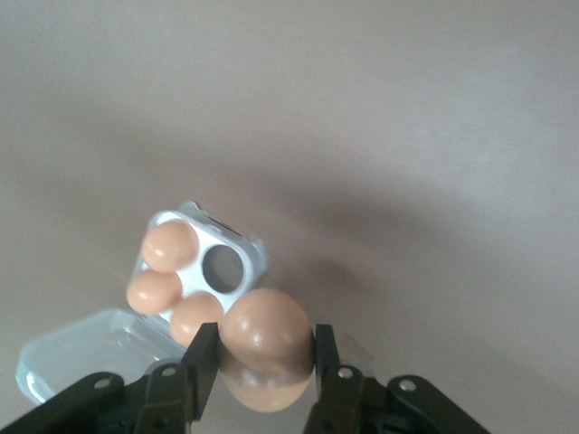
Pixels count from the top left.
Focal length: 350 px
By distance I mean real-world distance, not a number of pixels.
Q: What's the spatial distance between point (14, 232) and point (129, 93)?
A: 231 mm or so.
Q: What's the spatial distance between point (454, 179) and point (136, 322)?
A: 309 mm or so.
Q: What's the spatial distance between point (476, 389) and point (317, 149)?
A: 218 mm or so.
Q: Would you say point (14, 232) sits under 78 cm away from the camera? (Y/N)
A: Y
